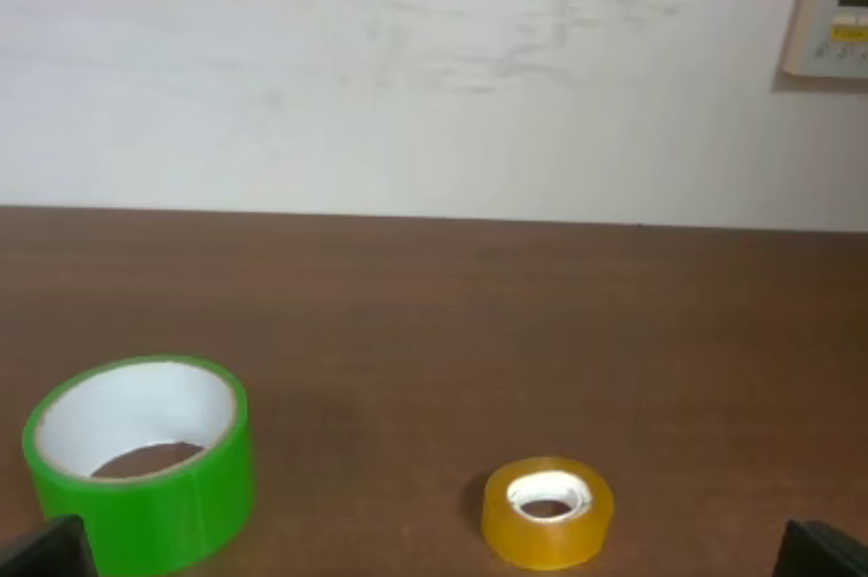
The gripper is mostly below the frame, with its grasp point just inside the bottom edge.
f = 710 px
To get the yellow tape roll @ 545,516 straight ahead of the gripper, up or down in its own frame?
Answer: It's down in the gripper's frame.
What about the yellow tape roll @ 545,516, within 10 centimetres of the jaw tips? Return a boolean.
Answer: False
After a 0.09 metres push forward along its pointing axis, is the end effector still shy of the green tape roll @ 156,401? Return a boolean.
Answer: True
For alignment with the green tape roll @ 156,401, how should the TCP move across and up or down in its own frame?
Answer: You'd move 13.7 centimetres to the left and 11.7 centimetres down.
